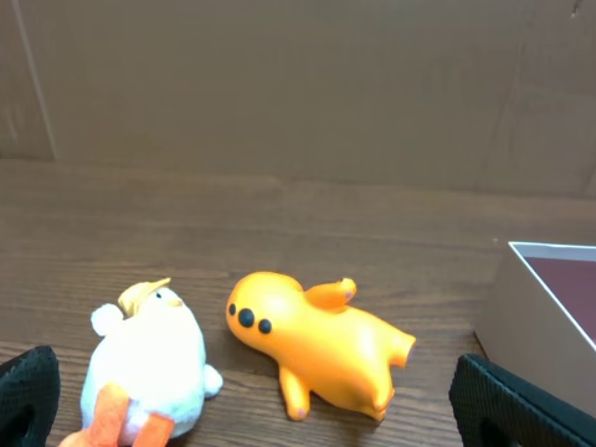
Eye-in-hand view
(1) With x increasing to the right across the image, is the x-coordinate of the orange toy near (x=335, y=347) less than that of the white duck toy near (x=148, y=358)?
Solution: No
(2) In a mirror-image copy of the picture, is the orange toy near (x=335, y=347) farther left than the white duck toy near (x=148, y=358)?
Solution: Yes
